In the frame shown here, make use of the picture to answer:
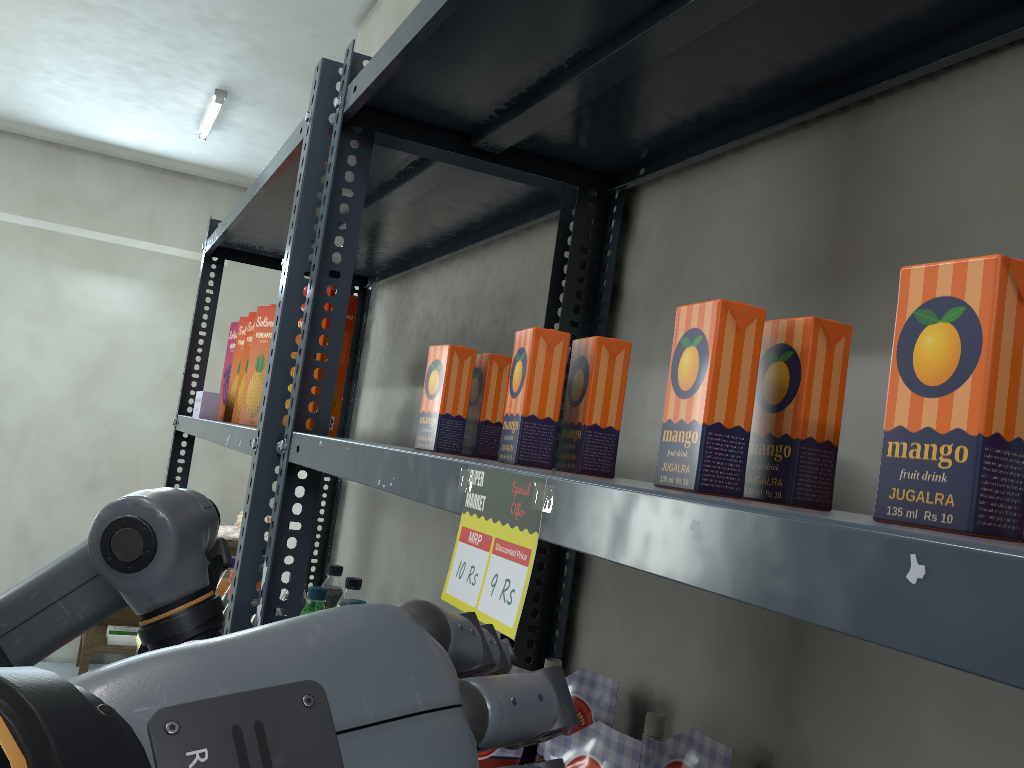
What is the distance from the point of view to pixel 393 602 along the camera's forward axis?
196.1 cm

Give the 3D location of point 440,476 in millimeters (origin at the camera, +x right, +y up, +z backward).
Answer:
(-48, -62, -662)

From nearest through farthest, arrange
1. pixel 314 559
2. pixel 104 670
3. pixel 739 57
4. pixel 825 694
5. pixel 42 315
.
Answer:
pixel 104 670 < pixel 825 694 < pixel 739 57 < pixel 314 559 < pixel 42 315

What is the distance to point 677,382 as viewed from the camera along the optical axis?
58.4cm

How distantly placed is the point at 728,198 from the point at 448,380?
390mm

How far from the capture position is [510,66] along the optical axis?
103.1 centimetres

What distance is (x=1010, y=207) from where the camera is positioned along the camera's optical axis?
76.0 cm

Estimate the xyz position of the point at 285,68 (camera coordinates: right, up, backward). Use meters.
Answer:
(-0.854, 1.190, -3.702)

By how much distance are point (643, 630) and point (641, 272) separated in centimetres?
44.9

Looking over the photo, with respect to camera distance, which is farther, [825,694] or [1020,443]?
[825,694]

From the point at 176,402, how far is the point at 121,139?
1.44 meters

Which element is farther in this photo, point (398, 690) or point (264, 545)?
point (264, 545)

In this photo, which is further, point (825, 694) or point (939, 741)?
point (825, 694)

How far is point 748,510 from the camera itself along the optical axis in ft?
1.18

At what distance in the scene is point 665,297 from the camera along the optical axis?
3.946 ft

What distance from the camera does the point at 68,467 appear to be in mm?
5285

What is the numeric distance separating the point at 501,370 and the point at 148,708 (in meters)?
0.84

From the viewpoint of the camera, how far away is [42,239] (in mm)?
5249

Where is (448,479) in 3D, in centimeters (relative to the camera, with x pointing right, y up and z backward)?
(-4.2, -6.3, -64.7)

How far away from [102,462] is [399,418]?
12.506 feet

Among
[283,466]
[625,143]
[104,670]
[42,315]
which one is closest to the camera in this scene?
[104,670]

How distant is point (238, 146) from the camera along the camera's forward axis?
4.85 metres

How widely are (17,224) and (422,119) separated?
4.72 m
